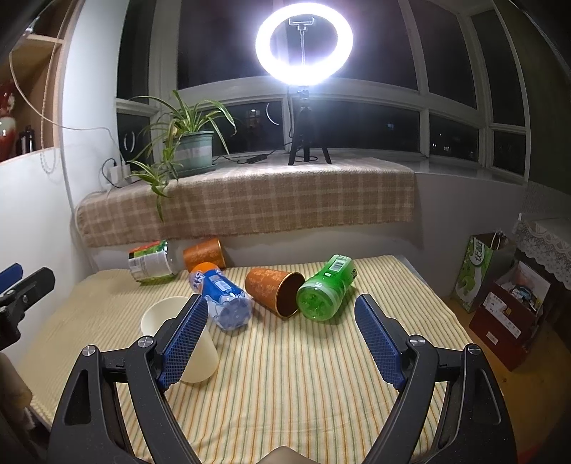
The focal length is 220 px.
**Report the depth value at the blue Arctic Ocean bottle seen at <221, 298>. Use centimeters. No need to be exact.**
28 cm

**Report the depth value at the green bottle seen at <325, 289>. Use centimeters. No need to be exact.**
29 cm

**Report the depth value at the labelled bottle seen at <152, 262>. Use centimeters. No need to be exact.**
39 cm

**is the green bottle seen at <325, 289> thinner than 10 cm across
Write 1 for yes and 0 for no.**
1

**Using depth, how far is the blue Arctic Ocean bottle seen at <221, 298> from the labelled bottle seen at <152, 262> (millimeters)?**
212 mm

